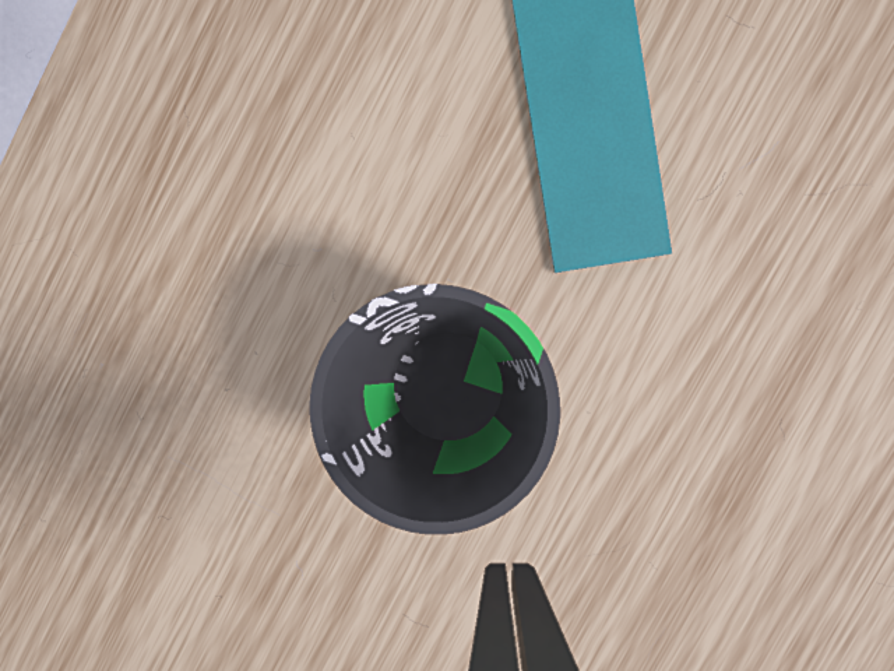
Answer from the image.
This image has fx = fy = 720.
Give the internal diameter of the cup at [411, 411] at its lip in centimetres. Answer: 4.2 cm
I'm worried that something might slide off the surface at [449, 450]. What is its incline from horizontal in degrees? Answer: 76°
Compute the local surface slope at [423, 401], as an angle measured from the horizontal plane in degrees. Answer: 0°
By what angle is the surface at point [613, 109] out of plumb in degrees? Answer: 90°
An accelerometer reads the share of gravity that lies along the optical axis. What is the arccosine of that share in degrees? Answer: 5°
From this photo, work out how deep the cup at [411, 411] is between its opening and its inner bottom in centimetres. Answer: 3.8 cm
